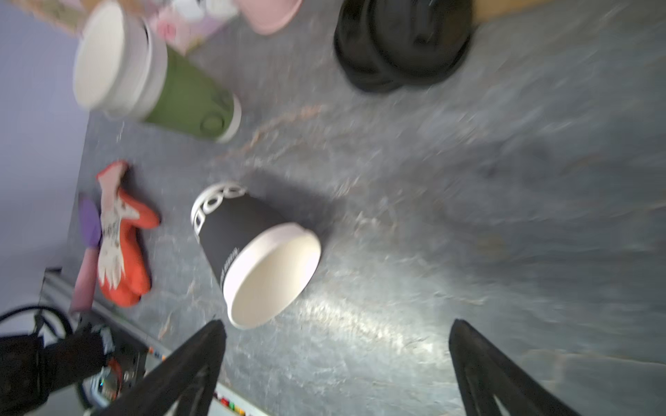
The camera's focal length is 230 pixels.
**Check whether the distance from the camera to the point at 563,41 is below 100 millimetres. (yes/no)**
no

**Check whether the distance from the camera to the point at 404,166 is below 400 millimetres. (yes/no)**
yes

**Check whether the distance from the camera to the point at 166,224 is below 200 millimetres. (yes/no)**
no

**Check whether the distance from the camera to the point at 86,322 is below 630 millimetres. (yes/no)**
yes

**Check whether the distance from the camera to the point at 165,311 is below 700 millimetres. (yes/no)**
yes

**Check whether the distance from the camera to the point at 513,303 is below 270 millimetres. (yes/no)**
yes

